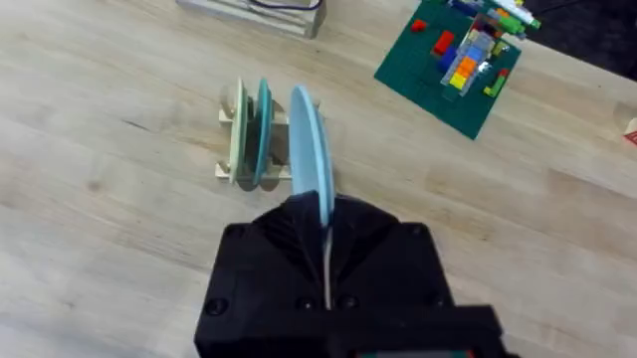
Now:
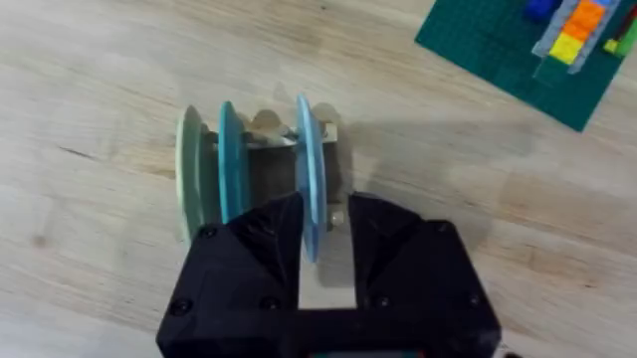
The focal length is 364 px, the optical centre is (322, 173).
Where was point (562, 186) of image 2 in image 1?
[465, 173]
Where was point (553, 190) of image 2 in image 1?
[460, 175]
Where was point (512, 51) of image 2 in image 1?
[432, 88]
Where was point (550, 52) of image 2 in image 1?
[450, 82]
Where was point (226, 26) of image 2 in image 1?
[254, 55]
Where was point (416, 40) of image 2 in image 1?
[374, 76]
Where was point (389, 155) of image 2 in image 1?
[356, 145]
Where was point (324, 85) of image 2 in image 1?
[316, 97]
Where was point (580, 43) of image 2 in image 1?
[465, 78]
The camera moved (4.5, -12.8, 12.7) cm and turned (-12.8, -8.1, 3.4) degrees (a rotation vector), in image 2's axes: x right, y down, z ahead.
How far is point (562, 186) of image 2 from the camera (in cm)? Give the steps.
In image 1: (465, 173)
Lens distortion: small
Without the rotation = (465, 173) rotated by (12.8, 8.1, -3.4) degrees = (531, 76)
Parallax in y = 76 − 186 = -110 px
Pixels from centre = 76 − 173 = -97 px
Depth = (focal length × move down − pixels from centre × move ahead) / parallax = (364 × (-12.8) − (-97) × 12.7) / (-110) = (-4659.2 − (-1231.9)) / (-110) = -3427.3 / (-110) = 31.2 cm
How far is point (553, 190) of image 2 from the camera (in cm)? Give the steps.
In image 1: (460, 175)
Lens distortion: small
Without the rotation = (460, 175) rotated by (12.8, 8.1, -3.4) degrees = (525, 79)
Parallax in y = 79 − 190 = -111 px
Pixels from centre = 79 − 173 = -94 px
Depth = (focal length × move down − pixels from centre × move ahead) / parallax = (364 × (-12.8) − (-94) × 12.7) / (-111) = (-4659.2 − (-1193.8)) / (-111) = -3465.4 / (-111) = 31.2 cm
